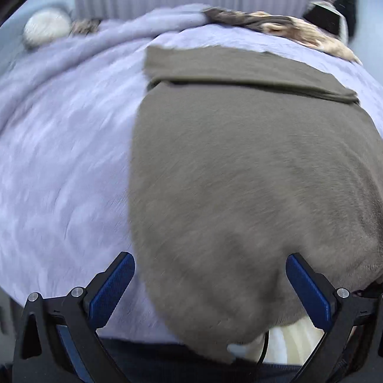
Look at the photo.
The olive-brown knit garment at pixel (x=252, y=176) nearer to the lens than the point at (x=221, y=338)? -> no
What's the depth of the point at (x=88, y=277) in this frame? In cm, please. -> 10.5 cm
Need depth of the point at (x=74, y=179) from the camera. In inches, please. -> 5.9 in
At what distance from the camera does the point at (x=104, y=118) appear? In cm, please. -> 19.3 cm
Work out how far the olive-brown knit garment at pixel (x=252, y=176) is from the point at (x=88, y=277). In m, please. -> 0.148 m
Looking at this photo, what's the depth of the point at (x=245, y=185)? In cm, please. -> 13.7 cm
